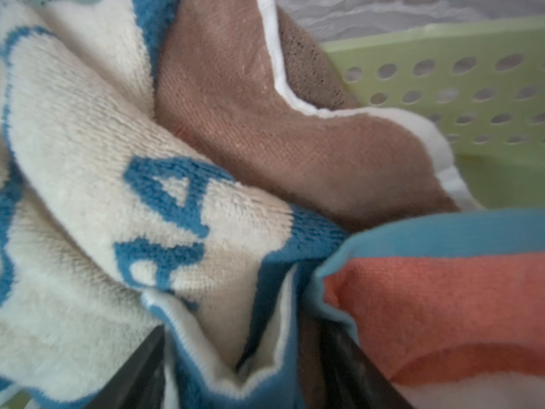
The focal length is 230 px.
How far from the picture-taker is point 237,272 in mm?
90

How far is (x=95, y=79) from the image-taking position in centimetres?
7.0

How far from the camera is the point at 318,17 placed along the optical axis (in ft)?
0.73

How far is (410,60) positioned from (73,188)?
0.477ft

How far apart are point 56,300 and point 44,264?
0.051 feet

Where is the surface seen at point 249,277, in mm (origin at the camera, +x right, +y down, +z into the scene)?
(-10, 27, 92)

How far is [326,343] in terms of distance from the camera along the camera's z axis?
3.51 inches

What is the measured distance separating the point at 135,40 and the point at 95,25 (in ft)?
0.05

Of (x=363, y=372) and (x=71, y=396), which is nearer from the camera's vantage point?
(x=363, y=372)

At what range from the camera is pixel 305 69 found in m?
0.11

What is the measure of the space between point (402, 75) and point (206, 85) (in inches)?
3.63

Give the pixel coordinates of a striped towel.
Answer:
[449, 300]

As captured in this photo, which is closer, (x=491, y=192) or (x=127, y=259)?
(x=127, y=259)

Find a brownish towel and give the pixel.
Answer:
(271,123)

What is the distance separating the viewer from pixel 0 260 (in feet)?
0.24

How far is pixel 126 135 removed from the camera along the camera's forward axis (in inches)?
2.77

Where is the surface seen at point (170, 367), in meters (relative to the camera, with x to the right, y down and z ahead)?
(-0.032, 0.047, 0.068)

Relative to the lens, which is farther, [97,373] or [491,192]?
[491,192]

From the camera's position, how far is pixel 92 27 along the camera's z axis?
0.08 m
